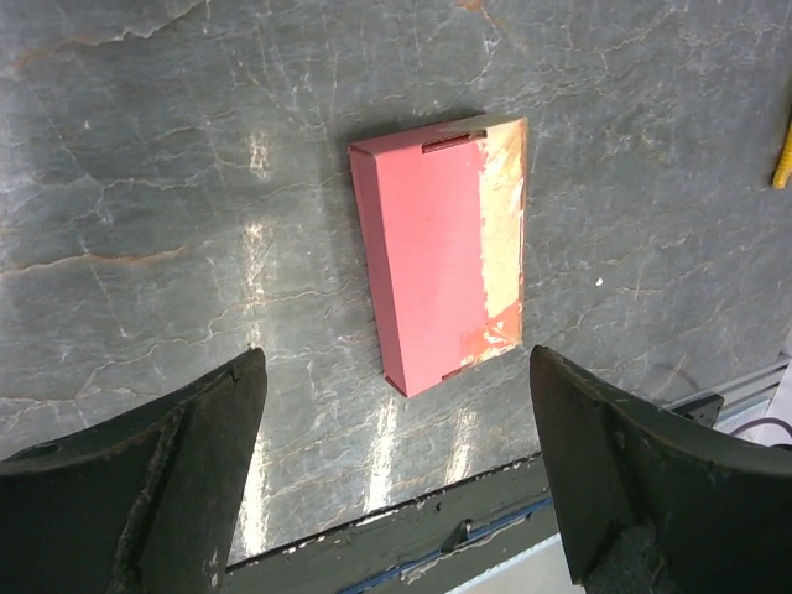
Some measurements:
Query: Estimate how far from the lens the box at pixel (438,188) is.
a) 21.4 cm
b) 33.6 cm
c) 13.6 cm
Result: a) 21.4 cm
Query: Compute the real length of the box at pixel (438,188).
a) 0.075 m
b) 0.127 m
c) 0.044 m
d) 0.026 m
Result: b) 0.127 m
